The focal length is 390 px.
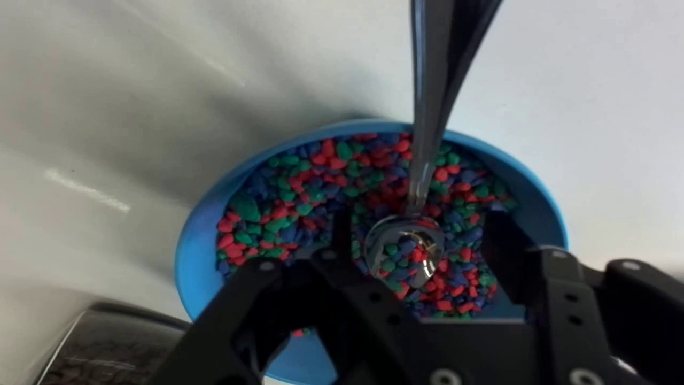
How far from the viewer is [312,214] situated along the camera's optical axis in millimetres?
196

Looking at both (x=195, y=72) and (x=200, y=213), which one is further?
(x=195, y=72)

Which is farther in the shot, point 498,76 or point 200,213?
point 498,76

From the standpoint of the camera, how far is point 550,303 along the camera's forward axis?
0.302 ft

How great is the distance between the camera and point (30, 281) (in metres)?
0.264

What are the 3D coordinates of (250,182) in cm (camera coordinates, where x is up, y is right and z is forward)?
(0.5, -4.1, 17.0)

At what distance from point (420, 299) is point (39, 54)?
0.223 m

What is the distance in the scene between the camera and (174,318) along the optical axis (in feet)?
0.959

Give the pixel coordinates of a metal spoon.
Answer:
(425,123)

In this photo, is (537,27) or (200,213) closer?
(200,213)

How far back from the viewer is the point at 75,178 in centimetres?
21.5

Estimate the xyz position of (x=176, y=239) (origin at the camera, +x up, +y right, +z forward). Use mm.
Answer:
(-28, -105, 244)

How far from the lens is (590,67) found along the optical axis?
7.31 inches

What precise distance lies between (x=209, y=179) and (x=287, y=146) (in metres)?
0.101

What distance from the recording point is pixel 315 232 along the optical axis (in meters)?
0.202

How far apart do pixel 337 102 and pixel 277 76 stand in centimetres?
3.1

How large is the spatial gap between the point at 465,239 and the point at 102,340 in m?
0.218

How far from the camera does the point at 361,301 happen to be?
0.093 meters
